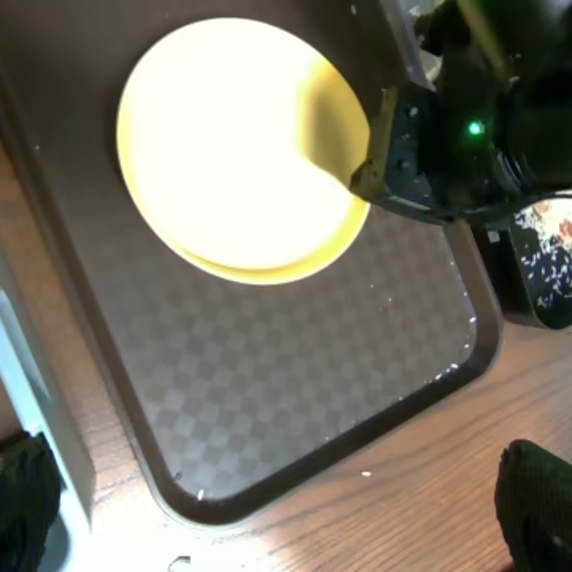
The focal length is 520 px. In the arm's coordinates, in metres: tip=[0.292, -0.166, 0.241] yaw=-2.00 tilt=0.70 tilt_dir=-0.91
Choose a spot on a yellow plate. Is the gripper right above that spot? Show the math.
Yellow plate: pixel (243, 127)
Spot straight below the gripper: (123, 395)
Error right in the picture: about 0.073 m
Error up in the picture: about 0.186 m
Picture right, in the arm's axes = (cos(yaw), sin(yaw)) = (cos(-2.00), sin(-2.00)) = (-0.416, -0.909)
Picture up, in the arm's axes = (-sin(yaw), cos(yaw)) = (0.909, -0.416)
Move = error right * picture right + error up * picture up = 0.073 * (-0.416, -0.909) + 0.186 * (0.909, -0.416) = (0.139, -0.144) m
Target = tip + move = (0.292, -0.166) + (0.139, -0.144) = (0.431, -0.310) m
Length of the move = sqrt(0.139^2 + (-0.144)^2) = 0.200 m
Lined up (within 0.02 m)? 0.200 >= 0.02, so no
